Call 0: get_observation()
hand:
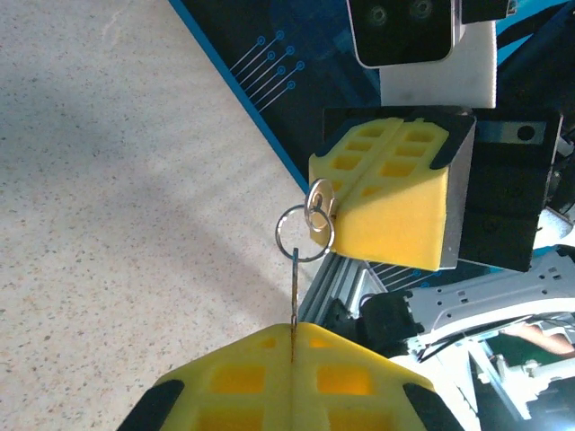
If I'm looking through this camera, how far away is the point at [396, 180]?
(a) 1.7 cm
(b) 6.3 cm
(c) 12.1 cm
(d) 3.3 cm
c
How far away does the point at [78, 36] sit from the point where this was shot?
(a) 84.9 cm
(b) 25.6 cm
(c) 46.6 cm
c
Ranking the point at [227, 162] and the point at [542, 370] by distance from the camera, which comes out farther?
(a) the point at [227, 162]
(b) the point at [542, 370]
b
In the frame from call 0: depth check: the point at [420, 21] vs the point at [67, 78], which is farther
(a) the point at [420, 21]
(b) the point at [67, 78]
b
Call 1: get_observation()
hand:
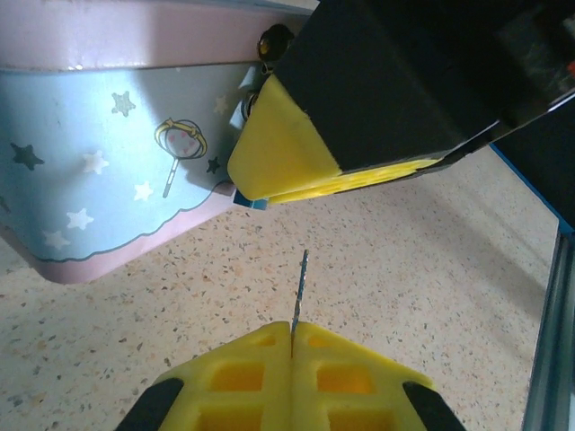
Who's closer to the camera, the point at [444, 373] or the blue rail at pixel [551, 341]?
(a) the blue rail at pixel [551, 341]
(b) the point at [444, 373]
b
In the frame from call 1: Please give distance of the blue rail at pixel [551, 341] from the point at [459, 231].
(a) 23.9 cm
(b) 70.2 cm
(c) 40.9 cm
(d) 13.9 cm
d
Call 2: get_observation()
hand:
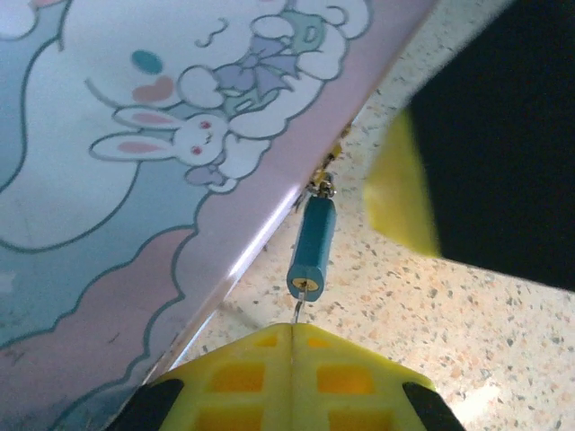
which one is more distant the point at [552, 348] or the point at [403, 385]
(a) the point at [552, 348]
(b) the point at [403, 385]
a
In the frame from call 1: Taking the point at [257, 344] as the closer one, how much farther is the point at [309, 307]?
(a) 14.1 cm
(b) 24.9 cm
a
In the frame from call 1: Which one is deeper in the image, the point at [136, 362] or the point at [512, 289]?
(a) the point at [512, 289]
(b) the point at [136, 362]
a
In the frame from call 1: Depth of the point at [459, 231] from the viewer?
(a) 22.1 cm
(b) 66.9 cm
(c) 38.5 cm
c
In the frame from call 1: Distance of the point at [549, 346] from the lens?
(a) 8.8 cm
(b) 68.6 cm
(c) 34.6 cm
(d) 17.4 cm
c
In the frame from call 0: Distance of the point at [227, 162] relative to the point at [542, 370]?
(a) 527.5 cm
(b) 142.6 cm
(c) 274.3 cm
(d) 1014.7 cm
b
